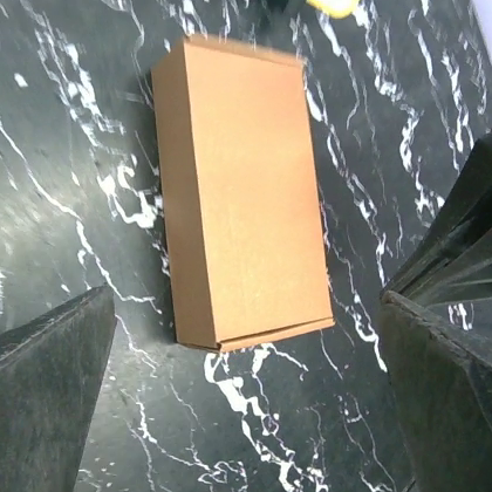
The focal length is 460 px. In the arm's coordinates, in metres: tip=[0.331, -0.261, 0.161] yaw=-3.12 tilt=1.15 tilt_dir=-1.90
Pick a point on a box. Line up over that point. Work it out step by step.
Box: pixel (232, 123)
Where the gripper would land: (94, 307)
Offset right in the image ≈ 0.058 m
Offset up in the image ≈ 0.109 m
Image right, in the arm's axes = (cos(yaw), sin(yaw)) = (cos(-3.12), sin(-3.12)) = (-1.000, -0.022)
Image up, in the arm's axes = (-sin(yaw), cos(yaw)) = (0.022, -1.000)
Move = offset right * image right + offset up * image up = 0.058 * (-1.000, -0.022) + 0.109 * (0.022, -1.000) = (-0.056, -0.110) m
New position = tip + move = (0.331, -0.261) + (-0.056, -0.110) = (0.275, -0.371) m
Distance to move = sqrt((-0.056)^2 + (-0.110)^2) = 0.123 m
Lined up already (within 0.02 m)? 0.123 >= 0.02, so no
